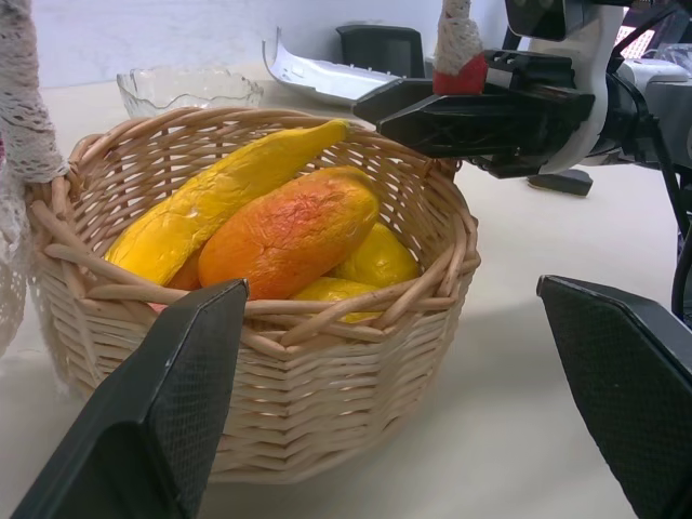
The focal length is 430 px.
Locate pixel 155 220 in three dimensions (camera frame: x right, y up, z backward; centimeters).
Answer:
(-8.7, 1.9, -19.3)

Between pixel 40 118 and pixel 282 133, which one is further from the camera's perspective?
pixel 282 133

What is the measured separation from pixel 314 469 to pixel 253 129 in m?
0.196

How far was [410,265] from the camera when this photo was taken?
24.7 centimetres

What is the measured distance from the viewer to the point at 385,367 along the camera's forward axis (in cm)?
15.0

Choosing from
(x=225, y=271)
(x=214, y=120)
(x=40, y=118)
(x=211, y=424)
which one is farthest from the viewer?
(x=214, y=120)

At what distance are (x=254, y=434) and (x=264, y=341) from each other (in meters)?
0.047

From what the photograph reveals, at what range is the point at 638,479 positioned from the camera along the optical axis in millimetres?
67

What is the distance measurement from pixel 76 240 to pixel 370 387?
0.113m

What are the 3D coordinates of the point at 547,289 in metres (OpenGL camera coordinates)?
(0.047, -0.007, -0.098)

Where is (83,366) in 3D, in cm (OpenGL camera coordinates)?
(-9.9, -4.0, -16.0)

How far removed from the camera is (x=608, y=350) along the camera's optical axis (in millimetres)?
75

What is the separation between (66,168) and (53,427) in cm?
12.2

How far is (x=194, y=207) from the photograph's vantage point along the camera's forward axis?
19.9 centimetres

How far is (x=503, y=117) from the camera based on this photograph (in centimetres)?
17.2

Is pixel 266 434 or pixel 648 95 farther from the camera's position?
pixel 648 95

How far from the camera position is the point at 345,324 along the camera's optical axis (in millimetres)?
129

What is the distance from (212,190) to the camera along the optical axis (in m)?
0.205

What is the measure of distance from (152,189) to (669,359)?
0.803ft

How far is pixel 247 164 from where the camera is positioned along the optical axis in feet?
0.698

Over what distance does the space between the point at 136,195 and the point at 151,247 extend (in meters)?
0.061

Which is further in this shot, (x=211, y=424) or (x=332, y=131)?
(x=332, y=131)

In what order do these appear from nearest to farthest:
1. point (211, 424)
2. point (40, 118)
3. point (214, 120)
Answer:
1. point (211, 424)
2. point (40, 118)
3. point (214, 120)
